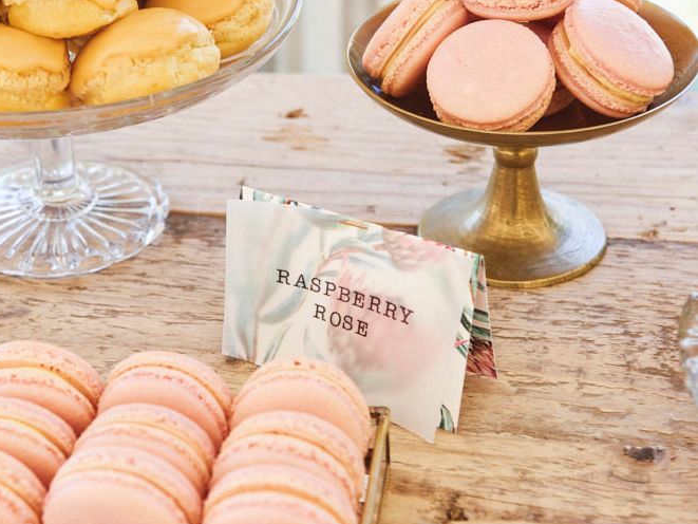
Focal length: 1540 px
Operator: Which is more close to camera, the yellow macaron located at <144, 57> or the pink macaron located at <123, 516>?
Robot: It looks like the pink macaron is nearer.
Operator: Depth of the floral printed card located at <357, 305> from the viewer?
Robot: The depth is 535 mm.
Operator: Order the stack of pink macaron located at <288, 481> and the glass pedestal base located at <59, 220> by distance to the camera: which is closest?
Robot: Going with the stack of pink macaron.
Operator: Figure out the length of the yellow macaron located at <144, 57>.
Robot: I make the yellow macaron located at <144, 57> about 53 mm.
